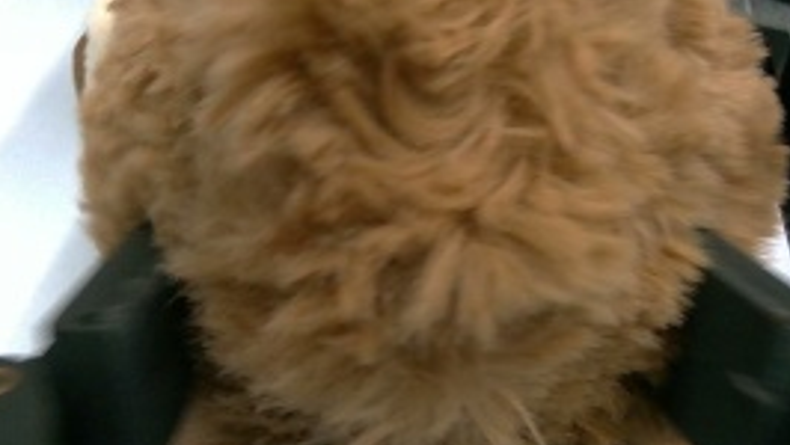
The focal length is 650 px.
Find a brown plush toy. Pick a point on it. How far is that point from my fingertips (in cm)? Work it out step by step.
Where the fingertips would meet: pixel (415, 241), depth ≈ 11.2 cm
Brown plush toy: pixel (432, 111), depth ≈ 6.5 cm
Ahead = object depth − fingertip depth = 6.5 − 11.2 = -4.7 cm
Right of the fingertips ≈ -0.3 cm
Down from the fingertips ≈ -1.6 cm
Straight-line distance = √(ahead² + right² + down²) = √((-4.7)² + (-0.3)² + (-1.6)²) = 5.0 cm
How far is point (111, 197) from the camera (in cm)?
8.9
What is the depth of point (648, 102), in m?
0.07
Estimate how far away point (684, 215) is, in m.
0.08
